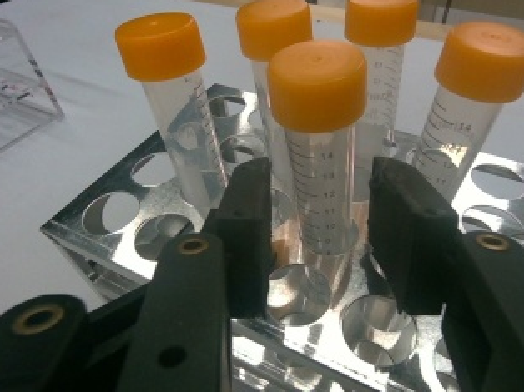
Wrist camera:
- To wedge a folded napkin into the gap between the orange-capped tube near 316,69 and the orange cap near 159,40, which side of the orange-capped tube should it go against, from the camera's view: right or left?
A. left B. right
- A. left
- To crop this photo so the orange cap near 159,40 stays in but the orange-capped tube is cut off, which side should I trim from, left or right?
A. left B. right
- B. right
